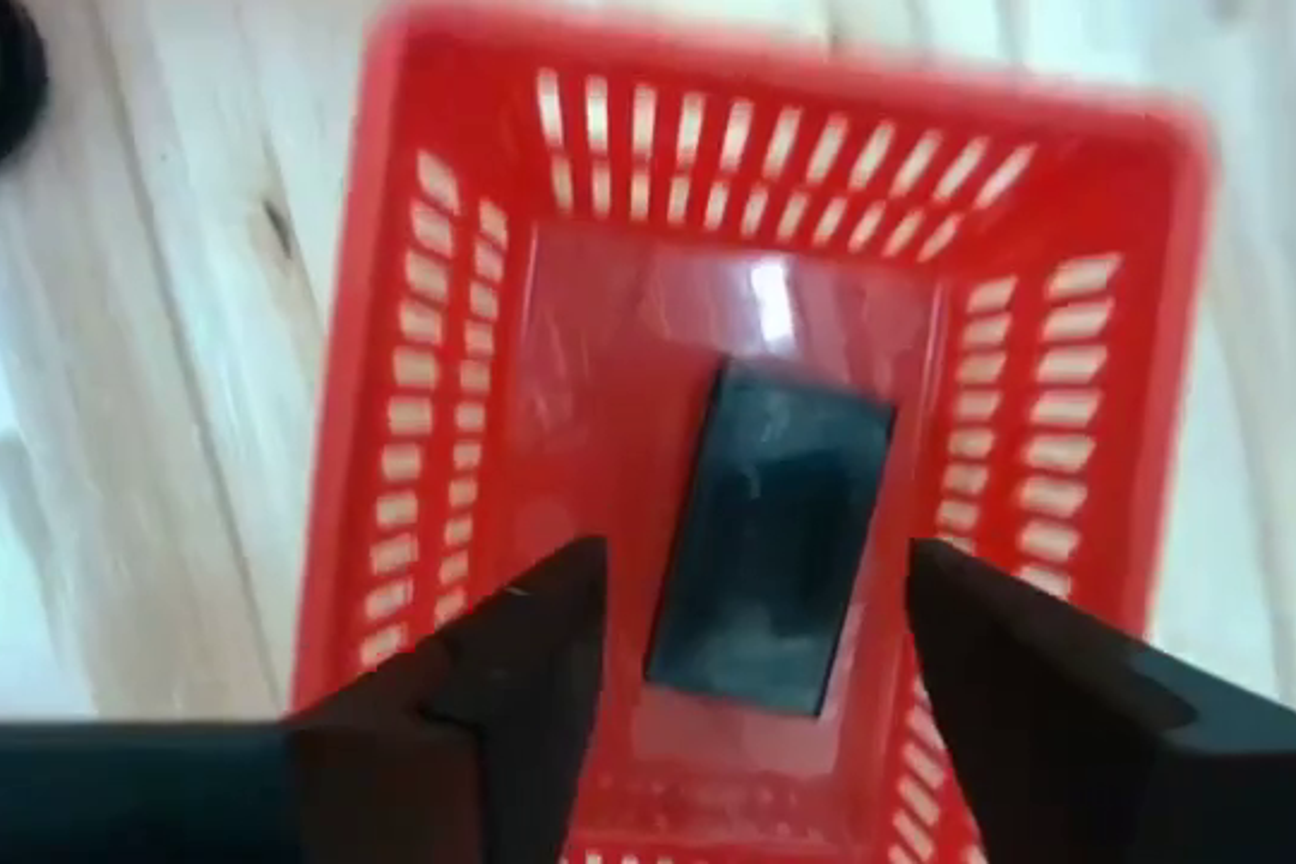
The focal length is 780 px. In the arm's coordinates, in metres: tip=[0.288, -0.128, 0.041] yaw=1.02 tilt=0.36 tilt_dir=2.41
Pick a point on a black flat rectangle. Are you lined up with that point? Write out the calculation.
Black flat rectangle: pixel (769, 541)
Going straight down, the gripper lands at: (728, 537)
Error right in the picture ~ 0.008 m
Error up in the picture ~ -0.001 m
Picture right, in the arm's axes = (cos(yaw), sin(yaw)) = (cos(1.02), sin(1.02)) = (0.523, 0.852)
Picture up, in the arm's axes = (-sin(yaw), cos(yaw)) = (-0.852, 0.523)
Move = error right * picture right + error up * picture up = 0.008 * (0.523, 0.852) + (-0.001) * (-0.852, 0.523) = (0.005, 0.006) m
Target = tip + move = (0.288, -0.128) + (0.005, 0.006) = (0.293, -0.122) m
Length of the move = sqrt(0.005**2 + 0.006**2) = 0.008 m
Lined up (within 0.02 m)? 0.008 < 0.02, so yes
